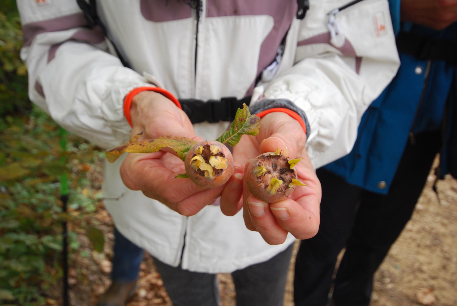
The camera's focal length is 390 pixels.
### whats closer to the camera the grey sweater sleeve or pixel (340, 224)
The grey sweater sleeve

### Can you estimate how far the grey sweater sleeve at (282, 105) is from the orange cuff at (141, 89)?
0.169 metres

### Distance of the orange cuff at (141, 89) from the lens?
0.463 metres

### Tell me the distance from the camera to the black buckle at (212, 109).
0.520 metres

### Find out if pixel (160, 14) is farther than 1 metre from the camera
No

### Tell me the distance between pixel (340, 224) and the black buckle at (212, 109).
0.324 metres

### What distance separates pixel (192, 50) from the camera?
0.501 metres

